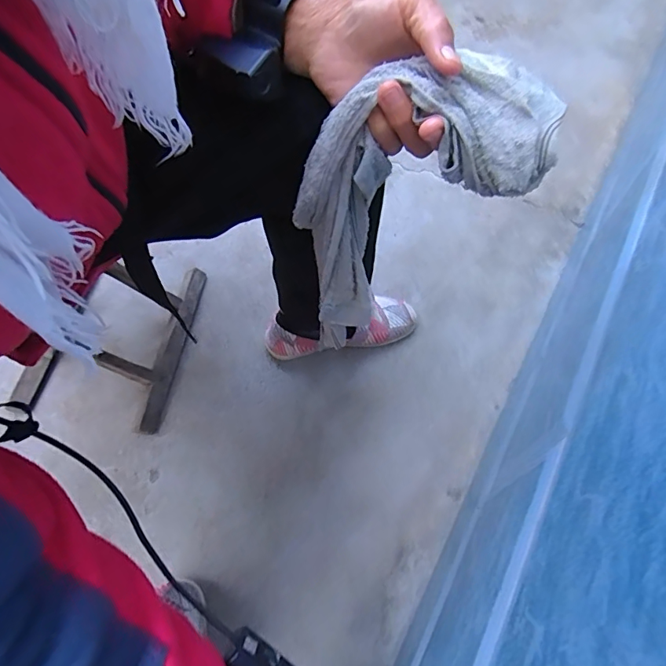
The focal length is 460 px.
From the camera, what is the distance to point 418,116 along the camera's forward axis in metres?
0.275

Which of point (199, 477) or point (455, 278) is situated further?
point (455, 278)

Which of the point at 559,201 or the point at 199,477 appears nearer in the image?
the point at 199,477

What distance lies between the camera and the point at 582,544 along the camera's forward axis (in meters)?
0.209

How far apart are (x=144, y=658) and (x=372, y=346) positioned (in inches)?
20.90

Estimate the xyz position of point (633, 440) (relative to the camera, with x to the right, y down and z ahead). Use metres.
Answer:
(0.136, 0.049, 0.210)

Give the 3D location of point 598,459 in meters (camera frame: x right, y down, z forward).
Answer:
(0.138, 0.066, 0.241)

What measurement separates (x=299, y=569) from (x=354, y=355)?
315 mm

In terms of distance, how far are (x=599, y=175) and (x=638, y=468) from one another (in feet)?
2.897

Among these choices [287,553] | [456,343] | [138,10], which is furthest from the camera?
[456,343]

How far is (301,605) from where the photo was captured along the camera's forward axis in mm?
577

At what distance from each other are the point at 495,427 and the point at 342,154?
1.688ft

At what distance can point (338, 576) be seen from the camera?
59.3 centimetres

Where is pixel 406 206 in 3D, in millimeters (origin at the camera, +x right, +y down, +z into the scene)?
(138, -238, 872)

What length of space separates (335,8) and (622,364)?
0.914 feet

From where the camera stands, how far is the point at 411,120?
0.275 metres

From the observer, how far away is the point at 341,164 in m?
0.310

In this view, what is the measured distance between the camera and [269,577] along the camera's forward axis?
591mm

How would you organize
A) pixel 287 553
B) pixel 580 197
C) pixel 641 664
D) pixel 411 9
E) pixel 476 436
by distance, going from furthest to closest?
1. pixel 580 197
2. pixel 476 436
3. pixel 287 553
4. pixel 411 9
5. pixel 641 664

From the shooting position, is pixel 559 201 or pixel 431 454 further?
pixel 559 201

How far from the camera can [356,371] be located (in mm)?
728

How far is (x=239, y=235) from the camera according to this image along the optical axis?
0.851 m

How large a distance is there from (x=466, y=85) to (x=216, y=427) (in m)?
0.564
